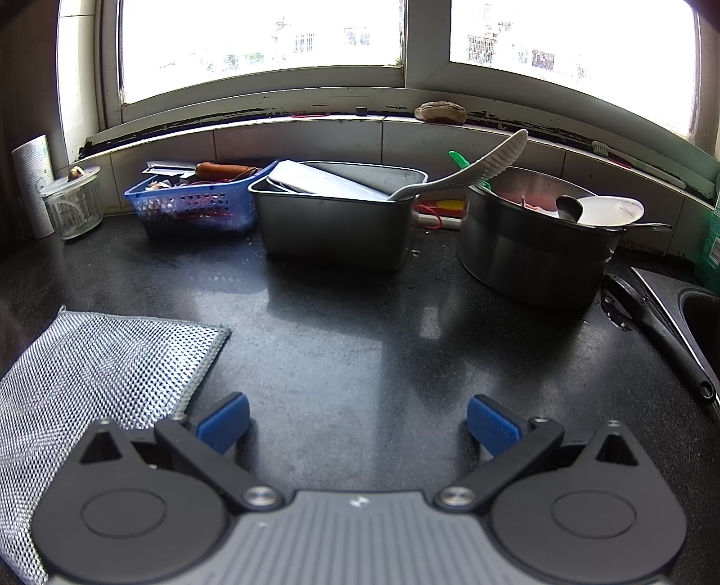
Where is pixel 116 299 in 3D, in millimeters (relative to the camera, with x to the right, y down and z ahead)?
(-200, -15, 232)

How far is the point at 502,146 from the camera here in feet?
0.487

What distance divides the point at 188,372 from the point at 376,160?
0.275 meters

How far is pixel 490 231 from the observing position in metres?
0.218

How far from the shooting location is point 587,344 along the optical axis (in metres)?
0.189

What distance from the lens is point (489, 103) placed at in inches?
12.11

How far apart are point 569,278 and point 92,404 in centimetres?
31.6

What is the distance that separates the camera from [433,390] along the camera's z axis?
16.6 cm

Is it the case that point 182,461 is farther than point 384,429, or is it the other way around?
point 384,429

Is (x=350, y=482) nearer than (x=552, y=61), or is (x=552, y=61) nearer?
(x=350, y=482)

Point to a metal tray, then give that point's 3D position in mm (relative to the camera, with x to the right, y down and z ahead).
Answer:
(338, 211), at (-11, -72, 224)

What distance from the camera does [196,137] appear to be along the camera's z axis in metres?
0.338

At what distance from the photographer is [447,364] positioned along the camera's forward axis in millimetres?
180

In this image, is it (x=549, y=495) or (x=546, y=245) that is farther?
(x=546, y=245)

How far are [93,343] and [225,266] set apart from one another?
127mm

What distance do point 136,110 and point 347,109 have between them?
0.381m

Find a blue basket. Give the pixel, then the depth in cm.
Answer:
(198,204), 28.7 cm

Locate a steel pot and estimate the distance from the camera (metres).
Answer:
[535,238], 0.193 metres

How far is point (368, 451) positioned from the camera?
0.140 meters

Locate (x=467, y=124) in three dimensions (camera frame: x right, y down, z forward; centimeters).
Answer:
(12.1, -20.6, 30.4)
